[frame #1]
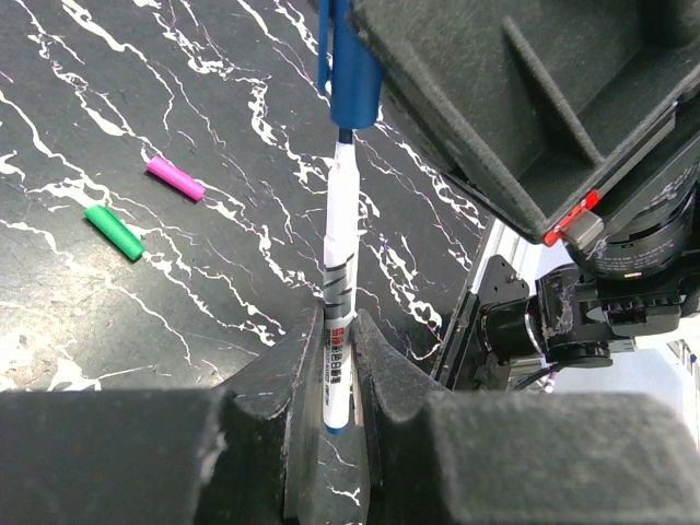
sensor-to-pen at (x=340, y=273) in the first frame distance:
12.4 centimeters
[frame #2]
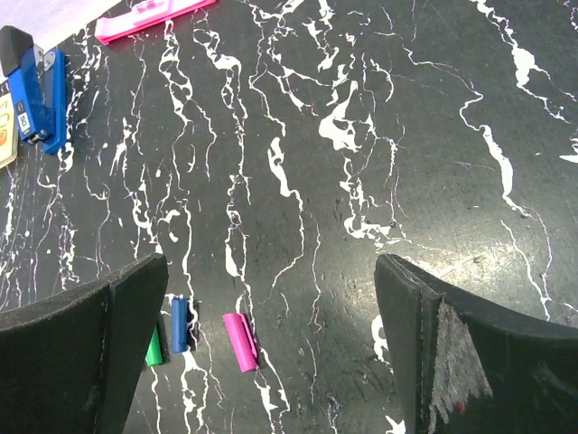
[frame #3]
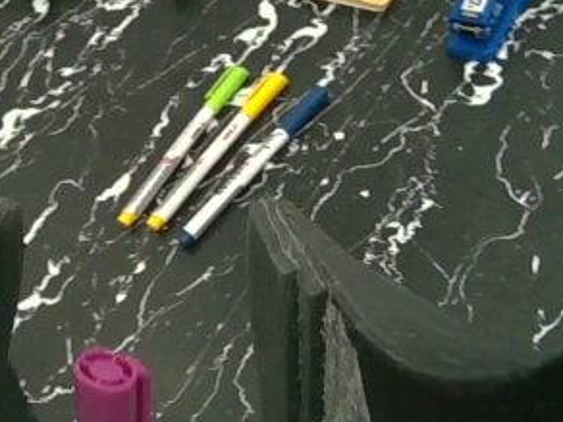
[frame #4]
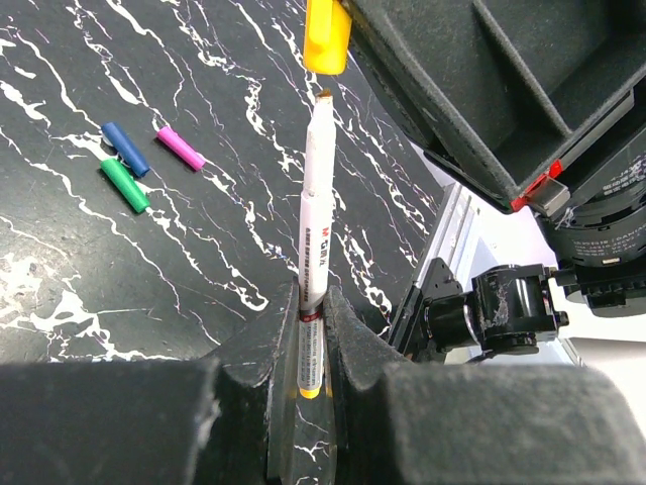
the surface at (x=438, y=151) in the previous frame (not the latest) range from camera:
47.6 centimeters
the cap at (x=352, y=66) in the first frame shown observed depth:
8.6 centimeters
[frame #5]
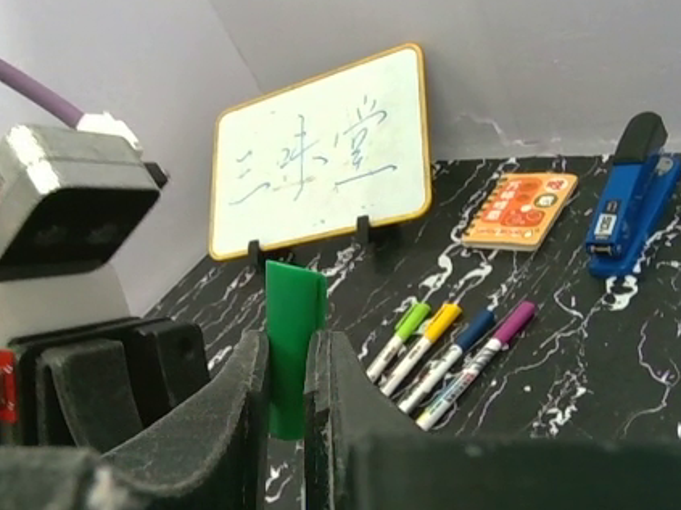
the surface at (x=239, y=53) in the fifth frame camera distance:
92.2 centimeters
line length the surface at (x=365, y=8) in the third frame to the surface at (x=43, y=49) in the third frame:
26.9 centimeters
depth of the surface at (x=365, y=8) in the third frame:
55.4 centimeters
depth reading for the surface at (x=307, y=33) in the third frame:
55.5 centimeters
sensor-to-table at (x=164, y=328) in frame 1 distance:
28.1 centimeters
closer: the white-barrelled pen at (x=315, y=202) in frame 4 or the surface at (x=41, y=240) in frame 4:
the white-barrelled pen at (x=315, y=202) in frame 4
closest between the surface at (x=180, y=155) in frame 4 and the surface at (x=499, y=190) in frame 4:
the surface at (x=499, y=190) in frame 4
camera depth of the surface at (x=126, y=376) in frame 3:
14.5 centimeters
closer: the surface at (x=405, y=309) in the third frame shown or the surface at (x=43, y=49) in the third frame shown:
the surface at (x=405, y=309) in the third frame shown
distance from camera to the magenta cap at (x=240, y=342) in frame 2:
24.7 centimeters
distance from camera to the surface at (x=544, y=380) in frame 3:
4.5 centimeters
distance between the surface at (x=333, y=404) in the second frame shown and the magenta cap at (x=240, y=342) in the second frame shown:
7.4 centimeters
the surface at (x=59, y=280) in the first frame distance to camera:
25.5 centimeters
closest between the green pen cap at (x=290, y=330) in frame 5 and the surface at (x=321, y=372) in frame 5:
the surface at (x=321, y=372) in frame 5
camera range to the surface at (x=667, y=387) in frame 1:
70.1 centimeters
